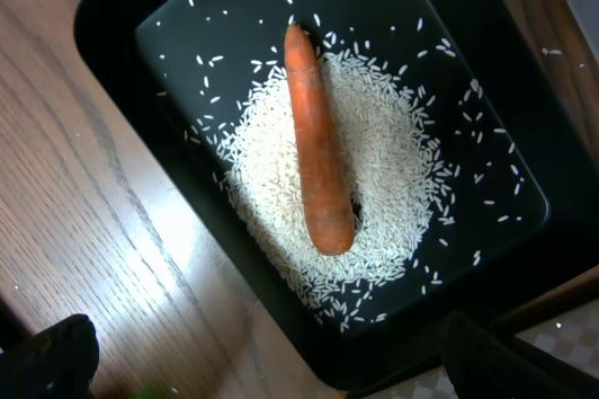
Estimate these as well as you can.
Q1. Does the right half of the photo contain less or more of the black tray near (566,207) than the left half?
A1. more

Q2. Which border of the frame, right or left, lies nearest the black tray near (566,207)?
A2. right

